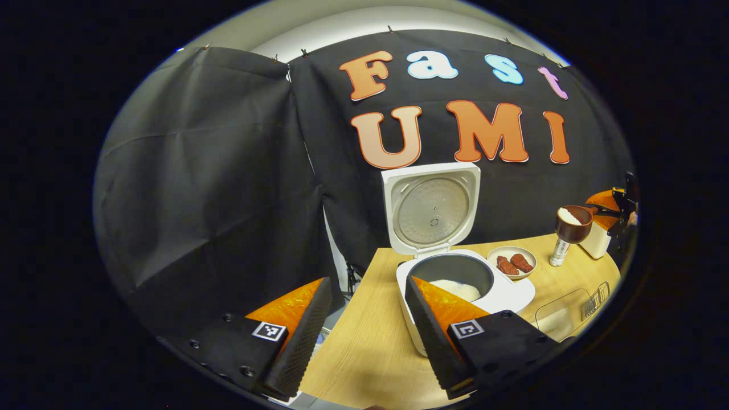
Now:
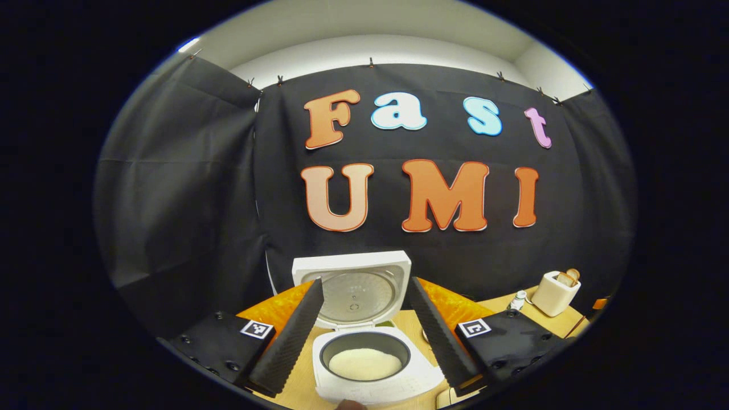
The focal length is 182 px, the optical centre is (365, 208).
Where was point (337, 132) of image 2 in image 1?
[379, 84]
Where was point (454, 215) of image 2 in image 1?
[499, 147]
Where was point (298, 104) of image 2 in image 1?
[331, 68]
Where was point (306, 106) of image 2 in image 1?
[342, 67]
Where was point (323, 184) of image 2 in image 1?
[375, 128]
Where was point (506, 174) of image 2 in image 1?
[536, 115]
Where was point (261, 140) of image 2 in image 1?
[302, 102]
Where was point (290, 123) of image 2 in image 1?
[328, 83]
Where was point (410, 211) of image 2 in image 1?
[460, 143]
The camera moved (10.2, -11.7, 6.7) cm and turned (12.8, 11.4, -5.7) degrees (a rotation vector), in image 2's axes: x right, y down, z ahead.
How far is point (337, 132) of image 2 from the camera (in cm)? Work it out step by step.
In image 1: (379, 84)
Lens distortion: too large to triangulate
Depth by eye ≈ 76.4 cm
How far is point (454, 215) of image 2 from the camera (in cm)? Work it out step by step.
In image 1: (499, 147)
Lens distortion: too large to triangulate
Depth by eye ≈ 62.6 cm
